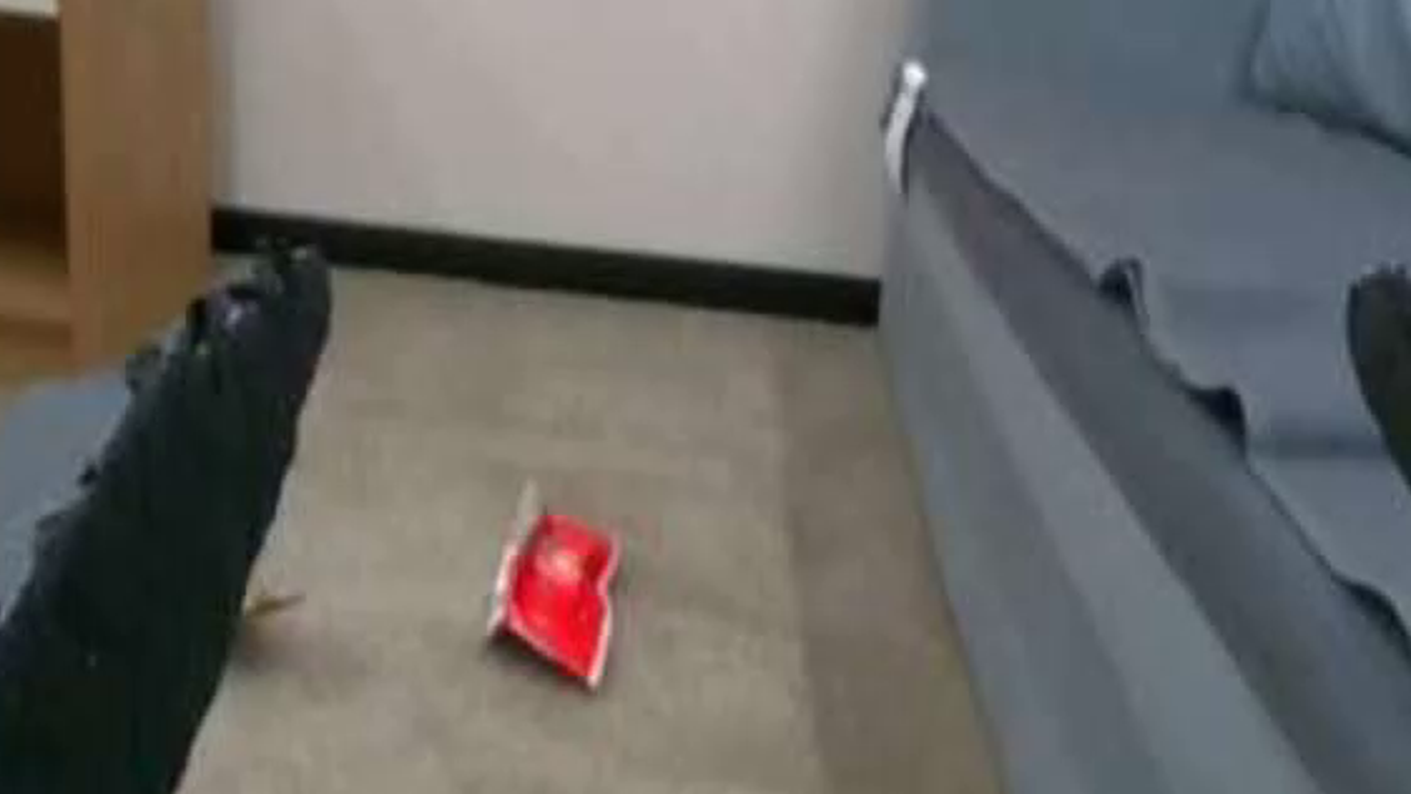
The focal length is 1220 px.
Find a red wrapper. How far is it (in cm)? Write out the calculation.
Location: (556, 574)
Edges: (501, 567), (610, 605)
Apparent size = sqrt((610 - 501)^2 + (605 - 567)^2) = 115 px
Actual size: about 9.0 cm
Depth = focal length * actual size / apparent size = 1220 * 9.0 / 115 = 95.5 cm
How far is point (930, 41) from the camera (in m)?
1.380
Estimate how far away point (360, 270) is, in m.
1.541
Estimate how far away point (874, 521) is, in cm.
115.6
